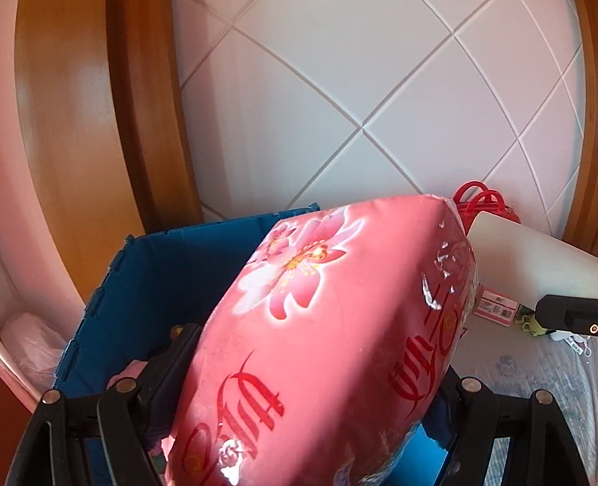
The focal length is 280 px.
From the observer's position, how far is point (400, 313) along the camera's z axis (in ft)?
0.203

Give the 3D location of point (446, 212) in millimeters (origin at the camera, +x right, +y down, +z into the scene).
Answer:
(42, -9, 72)

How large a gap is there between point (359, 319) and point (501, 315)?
76.5 cm

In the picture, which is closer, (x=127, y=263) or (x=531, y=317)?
(x=127, y=263)

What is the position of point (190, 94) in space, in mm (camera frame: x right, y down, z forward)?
(-260, -361, 581)

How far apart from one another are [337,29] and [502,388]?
915mm

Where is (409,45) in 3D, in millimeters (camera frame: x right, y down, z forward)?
(291, -521, 569)

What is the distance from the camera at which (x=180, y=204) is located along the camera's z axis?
60.6cm

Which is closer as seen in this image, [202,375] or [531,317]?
[202,375]

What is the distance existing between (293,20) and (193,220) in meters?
0.543

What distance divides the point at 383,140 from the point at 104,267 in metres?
0.801

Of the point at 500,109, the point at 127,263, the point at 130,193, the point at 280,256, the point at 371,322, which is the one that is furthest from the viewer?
the point at 500,109

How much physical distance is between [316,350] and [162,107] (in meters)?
0.608

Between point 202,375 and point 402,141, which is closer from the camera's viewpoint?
point 202,375

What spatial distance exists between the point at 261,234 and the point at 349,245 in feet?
1.675

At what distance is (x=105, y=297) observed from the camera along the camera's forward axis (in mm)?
364

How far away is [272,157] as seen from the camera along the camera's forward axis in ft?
2.260

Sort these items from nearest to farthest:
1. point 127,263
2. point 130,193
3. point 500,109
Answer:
point 127,263 → point 130,193 → point 500,109

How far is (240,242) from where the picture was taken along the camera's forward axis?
0.577m

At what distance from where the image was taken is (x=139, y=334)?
1.409 ft

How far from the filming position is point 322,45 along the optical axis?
0.563 m

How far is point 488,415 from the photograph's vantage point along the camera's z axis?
55mm

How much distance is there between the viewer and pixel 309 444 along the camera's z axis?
5.0cm
